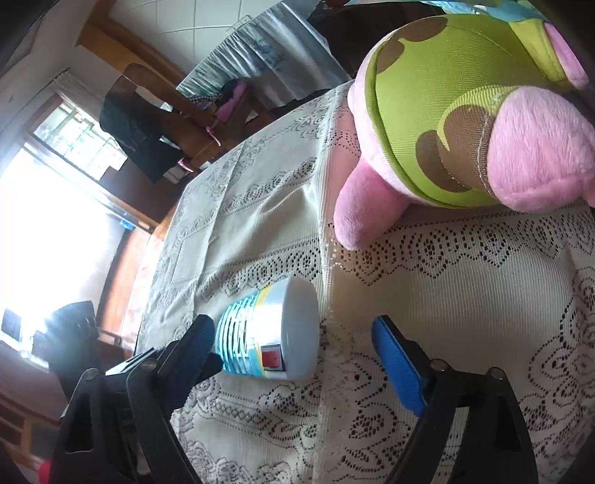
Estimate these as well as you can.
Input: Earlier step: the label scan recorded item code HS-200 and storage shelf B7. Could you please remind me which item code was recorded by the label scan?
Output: Item code HS-200
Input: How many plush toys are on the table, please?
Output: There is one plush toy on the table.
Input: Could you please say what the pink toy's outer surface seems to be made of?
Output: Soft plush fabric
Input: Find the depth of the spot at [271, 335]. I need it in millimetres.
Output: The distance from the camera to the spot at [271, 335] comes out to 122 millimetres.
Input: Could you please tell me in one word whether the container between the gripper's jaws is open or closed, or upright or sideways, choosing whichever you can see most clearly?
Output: Sideways
